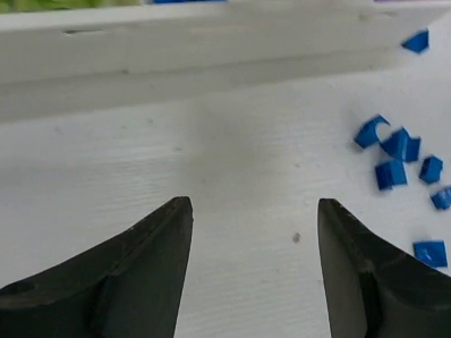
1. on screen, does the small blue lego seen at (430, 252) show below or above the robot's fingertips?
below
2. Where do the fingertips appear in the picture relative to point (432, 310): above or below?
above
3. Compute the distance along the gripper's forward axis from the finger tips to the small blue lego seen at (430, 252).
4.0 centimetres
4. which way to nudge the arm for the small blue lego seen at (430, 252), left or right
right
